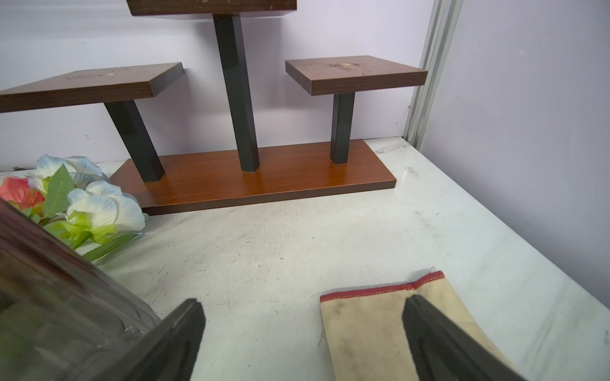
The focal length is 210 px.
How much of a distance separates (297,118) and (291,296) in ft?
1.046

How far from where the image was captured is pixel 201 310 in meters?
0.095

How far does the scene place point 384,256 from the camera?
0.820 ft

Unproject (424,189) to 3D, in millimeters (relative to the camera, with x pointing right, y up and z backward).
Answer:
(200, -4, -348)

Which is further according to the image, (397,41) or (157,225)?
(397,41)

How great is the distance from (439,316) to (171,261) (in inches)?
10.52

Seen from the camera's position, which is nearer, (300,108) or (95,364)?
(95,364)

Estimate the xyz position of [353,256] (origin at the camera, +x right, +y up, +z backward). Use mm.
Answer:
(61, -77, -251)

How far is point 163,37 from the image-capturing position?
337mm

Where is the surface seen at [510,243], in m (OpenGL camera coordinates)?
(0.256, -0.065, -0.261)

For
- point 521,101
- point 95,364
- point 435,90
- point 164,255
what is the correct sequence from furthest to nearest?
point 435,90, point 521,101, point 164,255, point 95,364

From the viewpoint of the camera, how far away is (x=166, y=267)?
0.799 feet

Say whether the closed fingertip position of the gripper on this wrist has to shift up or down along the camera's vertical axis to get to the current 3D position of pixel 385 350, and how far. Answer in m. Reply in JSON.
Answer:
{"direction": "down", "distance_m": 0.070}

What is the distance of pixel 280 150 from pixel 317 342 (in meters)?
0.313

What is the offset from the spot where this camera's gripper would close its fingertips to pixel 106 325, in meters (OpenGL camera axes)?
(-0.111, -0.023, -0.025)

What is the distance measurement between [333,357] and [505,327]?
15.6 cm

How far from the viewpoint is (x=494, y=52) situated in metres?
0.304

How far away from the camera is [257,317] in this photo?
0.199m

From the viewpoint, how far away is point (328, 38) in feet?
1.233

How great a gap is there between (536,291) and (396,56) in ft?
1.270

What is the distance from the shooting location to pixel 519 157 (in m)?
0.284

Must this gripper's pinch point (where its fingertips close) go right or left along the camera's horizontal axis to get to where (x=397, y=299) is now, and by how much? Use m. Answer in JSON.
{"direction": "right", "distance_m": 0.088}

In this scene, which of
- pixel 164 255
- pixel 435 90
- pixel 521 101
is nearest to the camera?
pixel 164 255

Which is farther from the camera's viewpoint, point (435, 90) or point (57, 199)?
point (435, 90)

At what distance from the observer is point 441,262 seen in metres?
0.243

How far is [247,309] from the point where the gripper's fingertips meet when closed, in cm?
13.6

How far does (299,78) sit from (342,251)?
0.690 ft
